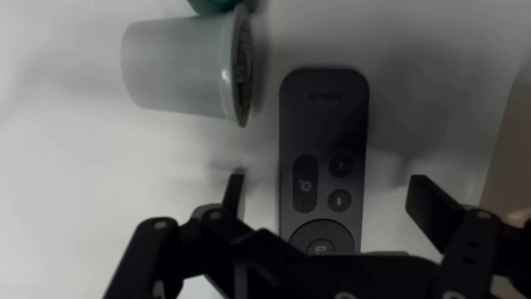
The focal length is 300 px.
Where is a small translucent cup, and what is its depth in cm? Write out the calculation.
Location: (178, 69)
Endpoints: (120, 65), (253, 65)
Apparent span = 253 - 120 = 133 px
Actual span ≈ 5.8 cm
Distance from the camera = focal length * actual span / apparent span = 300 * 5.8 / 133 = 13.1 cm
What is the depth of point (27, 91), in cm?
15.4
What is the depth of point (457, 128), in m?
0.17
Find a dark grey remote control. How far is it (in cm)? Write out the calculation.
Location: (323, 120)
Endpoints: (279, 160), (365, 161)
Apparent span = sqrt((365 - 279)^2 + (161 - 160)^2) = 86 px
Actual span ≈ 4.7 cm
Distance from the camera = focal length * actual span / apparent span = 300 * 4.7 / 86 = 16.4 cm
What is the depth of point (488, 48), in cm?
16.2
